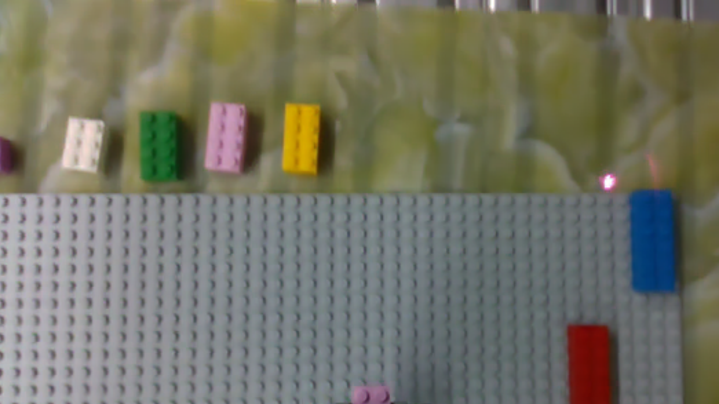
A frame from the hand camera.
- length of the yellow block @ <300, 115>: 32 mm
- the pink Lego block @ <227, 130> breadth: 16 mm
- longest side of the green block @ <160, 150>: 32 mm
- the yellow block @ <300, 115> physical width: 15 mm
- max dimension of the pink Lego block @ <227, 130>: 32 mm
